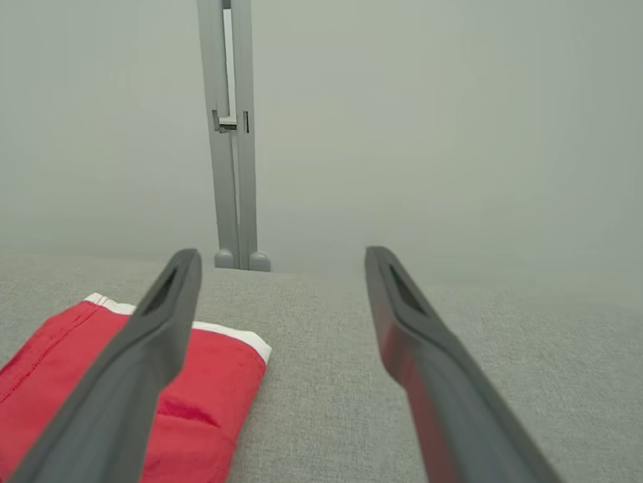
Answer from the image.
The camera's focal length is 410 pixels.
> farther from camera: the spot at pixel x=480, y=262 or the spot at pixel x=254, y=452?
The spot at pixel x=480, y=262 is the farther one.
> What's the depth of the spot at pixel x=337, y=12 in this frame?
Estimated at 588 mm.
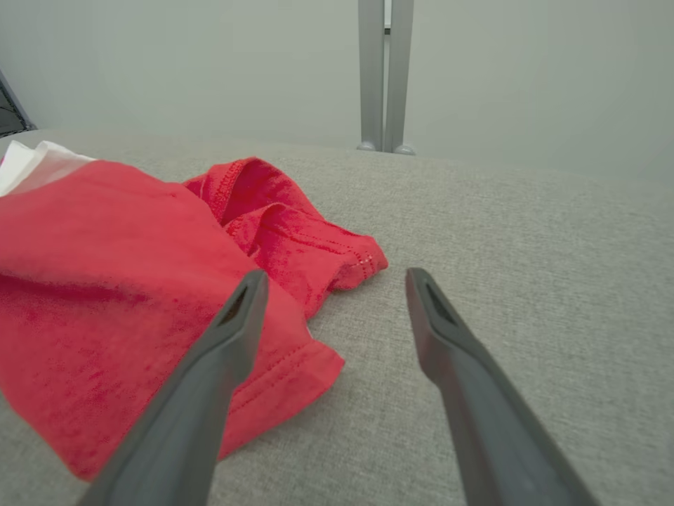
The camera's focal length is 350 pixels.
> farther from camera: the spot at pixel x=587, y=273 or the spot at pixel x=389, y=376?
The spot at pixel x=587, y=273 is the farther one.
> What's the depth of the spot at pixel x=533, y=429 in this frame?
Estimated at 62 mm.
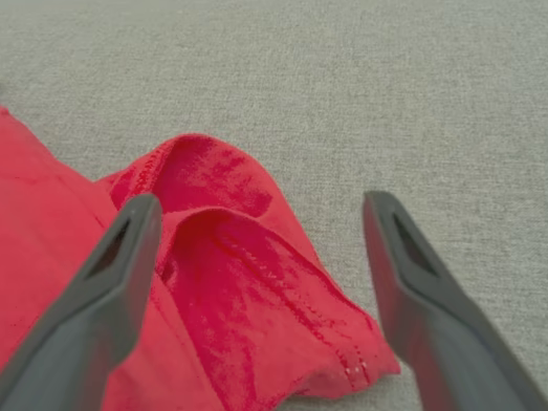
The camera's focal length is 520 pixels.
> farther from camera: the spot at pixel x=433, y=189 or the spot at pixel x=343, y=316?
The spot at pixel x=433, y=189 is the farther one.
> What's the depth of the spot at pixel x=344, y=137 in this frame?
Estimated at 249 mm.
